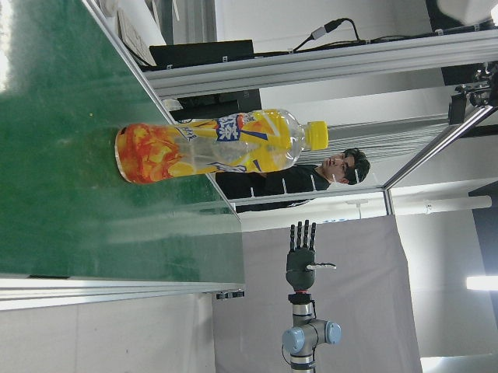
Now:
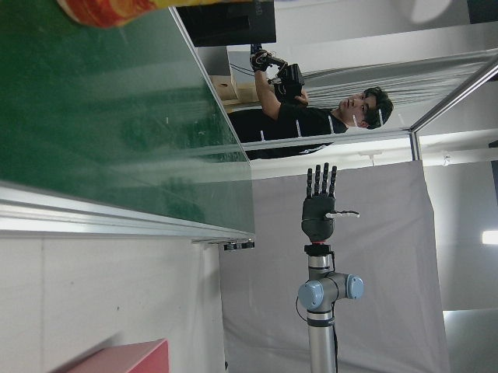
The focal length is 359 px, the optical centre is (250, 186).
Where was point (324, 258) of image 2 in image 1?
[306, 306]
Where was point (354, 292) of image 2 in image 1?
[332, 337]
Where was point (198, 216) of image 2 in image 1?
[192, 275]
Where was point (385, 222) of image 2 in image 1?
[364, 271]
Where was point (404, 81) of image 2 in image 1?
[383, 139]
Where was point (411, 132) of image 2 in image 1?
[384, 189]
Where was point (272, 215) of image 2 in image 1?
[261, 265]
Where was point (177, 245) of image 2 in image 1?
[174, 296]
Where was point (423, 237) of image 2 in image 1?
[399, 285]
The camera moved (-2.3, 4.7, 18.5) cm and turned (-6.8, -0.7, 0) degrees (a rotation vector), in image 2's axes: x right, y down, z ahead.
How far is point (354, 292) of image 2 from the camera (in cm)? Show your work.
In image 1: (332, 337)
Lens distortion: small
Without the rotation = (332, 337) rotated by (6.8, 0.7, 0) degrees = (333, 289)
Disparity in x = 333 − 354 = -21 px
Pixels from centre = 333 − 250 = 83 px
Depth = (focal length × move right − pixels from centre × move ahead) / disparity = (359 × (-2.3) − 83 × 18.5) / (-21) = (-825.7 − 1535.5) / (-21) = -2361.2 / (-21) = 112.4 cm
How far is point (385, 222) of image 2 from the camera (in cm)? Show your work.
In image 1: (364, 271)
Lens distortion: small
Without the rotation = (364, 271) rotated by (6.8, 0.7, 0) degrees = (366, 227)
Disparity in x = 366 − 385 = -19 px
Pixels from centre = 366 − 250 = 116 px
Depth = (focal length × move right − pixels from centre × move ahead) / disparity = (359 × (-2.3) − 116 × 18.5) / (-19) = (-825.7 − 2146) / (-19) = -2971.7 / (-19) = 156.4 cm
